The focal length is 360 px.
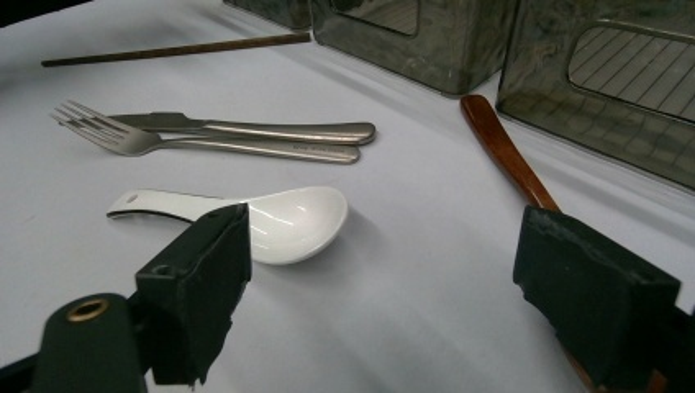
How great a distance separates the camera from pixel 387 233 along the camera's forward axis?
0.528ft

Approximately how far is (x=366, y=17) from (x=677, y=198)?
0.200 metres

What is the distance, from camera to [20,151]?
242 mm

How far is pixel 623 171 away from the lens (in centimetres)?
17.0

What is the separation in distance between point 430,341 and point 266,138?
5.75 inches

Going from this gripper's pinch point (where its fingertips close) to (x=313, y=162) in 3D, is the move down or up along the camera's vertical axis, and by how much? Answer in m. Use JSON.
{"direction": "up", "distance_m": 0.025}

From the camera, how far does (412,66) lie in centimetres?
23.4

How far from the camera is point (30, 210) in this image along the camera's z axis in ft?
0.653

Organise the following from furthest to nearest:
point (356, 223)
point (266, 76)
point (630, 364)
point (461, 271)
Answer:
point (266, 76) > point (356, 223) > point (461, 271) > point (630, 364)

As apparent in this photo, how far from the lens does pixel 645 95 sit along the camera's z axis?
15.1 centimetres

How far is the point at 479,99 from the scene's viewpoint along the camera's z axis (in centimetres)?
21.0

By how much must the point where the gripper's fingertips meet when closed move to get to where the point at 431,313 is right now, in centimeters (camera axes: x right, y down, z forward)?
(2.3, 3.7, 2.1)

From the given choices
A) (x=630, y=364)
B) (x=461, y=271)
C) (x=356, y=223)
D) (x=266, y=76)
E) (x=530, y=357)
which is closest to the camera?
(x=630, y=364)

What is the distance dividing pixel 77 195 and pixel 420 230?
7.59 inches

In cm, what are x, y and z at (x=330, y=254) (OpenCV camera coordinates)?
(-0.7, 2.6, 15.7)

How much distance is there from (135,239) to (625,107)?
9.35 inches

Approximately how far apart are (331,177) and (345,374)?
9.8 centimetres

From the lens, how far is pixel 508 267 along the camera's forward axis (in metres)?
0.142

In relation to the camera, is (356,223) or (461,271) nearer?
(461,271)

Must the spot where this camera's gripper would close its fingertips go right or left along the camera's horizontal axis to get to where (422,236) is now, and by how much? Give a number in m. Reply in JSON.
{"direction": "right", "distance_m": 0.024}

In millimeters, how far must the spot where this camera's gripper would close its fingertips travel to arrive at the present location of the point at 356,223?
55

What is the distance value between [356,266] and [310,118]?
4.44 inches

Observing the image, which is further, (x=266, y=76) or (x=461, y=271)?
(x=266, y=76)

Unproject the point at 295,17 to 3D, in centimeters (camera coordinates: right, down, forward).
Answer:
(-4.5, -15.8, 31.1)

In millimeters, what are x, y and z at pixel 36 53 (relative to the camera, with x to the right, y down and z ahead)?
(-316, -146, 361)

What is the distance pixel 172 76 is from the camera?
292mm
